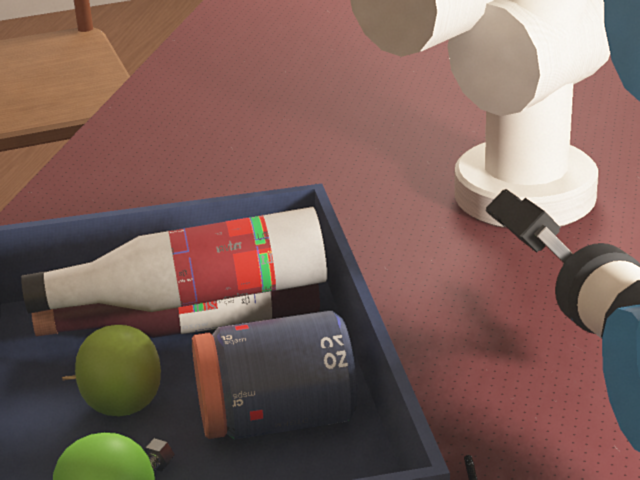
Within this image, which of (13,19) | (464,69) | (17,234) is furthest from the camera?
(13,19)

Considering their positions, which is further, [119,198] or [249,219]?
[119,198]

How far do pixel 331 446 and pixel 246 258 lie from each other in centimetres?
15.8

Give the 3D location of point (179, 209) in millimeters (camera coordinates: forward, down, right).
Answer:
(1097, -26, -121)

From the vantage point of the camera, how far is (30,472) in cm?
91.0

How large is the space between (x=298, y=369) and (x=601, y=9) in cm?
47.5

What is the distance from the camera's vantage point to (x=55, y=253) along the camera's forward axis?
43.09 inches

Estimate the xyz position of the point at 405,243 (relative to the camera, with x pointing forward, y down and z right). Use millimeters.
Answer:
(1173, 3, 79)

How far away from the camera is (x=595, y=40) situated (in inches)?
44.86

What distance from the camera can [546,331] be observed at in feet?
3.41

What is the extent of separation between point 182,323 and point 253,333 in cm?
13.7

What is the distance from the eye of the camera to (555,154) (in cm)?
117.9

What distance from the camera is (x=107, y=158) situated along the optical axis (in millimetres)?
1356

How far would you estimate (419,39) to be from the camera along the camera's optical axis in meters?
1.08

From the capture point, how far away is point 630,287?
0.81 m

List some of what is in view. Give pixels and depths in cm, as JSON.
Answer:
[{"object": "jar", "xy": [275, 375], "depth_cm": 88.8}]

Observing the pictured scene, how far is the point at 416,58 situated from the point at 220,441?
75.5 centimetres

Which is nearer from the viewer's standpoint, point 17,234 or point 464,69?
point 17,234
